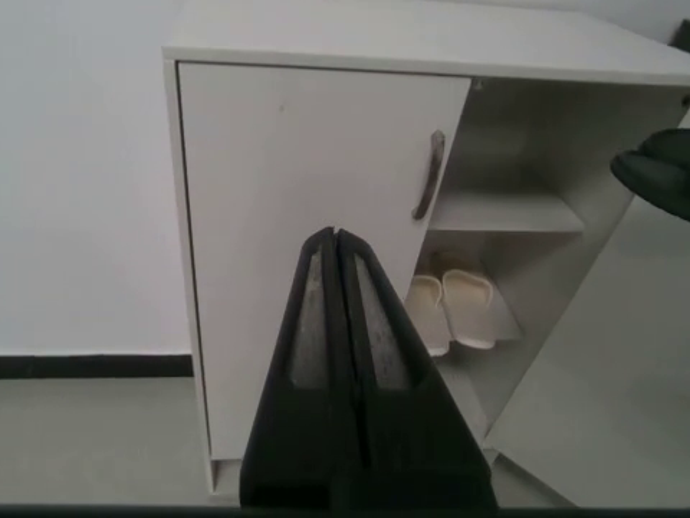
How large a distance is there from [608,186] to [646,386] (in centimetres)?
23.1

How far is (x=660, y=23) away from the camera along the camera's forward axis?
2.086ft

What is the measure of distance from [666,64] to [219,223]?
0.390m

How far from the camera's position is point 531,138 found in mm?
680

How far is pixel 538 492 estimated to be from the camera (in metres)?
0.857

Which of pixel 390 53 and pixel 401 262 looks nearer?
pixel 390 53

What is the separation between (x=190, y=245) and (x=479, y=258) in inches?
21.61

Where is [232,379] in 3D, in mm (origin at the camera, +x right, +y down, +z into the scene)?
(-131, 139, 536)

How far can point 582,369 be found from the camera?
1.969 feet

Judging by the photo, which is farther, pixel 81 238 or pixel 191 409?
pixel 191 409

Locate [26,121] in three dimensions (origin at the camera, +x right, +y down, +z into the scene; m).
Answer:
(-0.399, -0.173, 0.556)

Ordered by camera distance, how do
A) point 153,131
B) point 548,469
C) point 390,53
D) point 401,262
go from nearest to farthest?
point 390,53 → point 401,262 → point 153,131 → point 548,469

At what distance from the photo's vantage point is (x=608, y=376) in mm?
585

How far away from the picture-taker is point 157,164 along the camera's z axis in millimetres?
620

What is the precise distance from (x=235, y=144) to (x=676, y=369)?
0.512m

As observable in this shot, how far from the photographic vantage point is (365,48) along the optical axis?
0.351 meters

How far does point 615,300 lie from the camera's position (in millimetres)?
539

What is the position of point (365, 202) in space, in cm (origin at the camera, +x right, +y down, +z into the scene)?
(1.7, -4.9, 41.6)

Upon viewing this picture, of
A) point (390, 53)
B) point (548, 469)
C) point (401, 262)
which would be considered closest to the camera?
point (390, 53)

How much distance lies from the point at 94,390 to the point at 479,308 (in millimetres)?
690

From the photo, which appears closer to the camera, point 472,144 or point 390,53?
point 390,53

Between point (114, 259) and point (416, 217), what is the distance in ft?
1.641

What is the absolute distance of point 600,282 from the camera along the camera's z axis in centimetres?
53.9
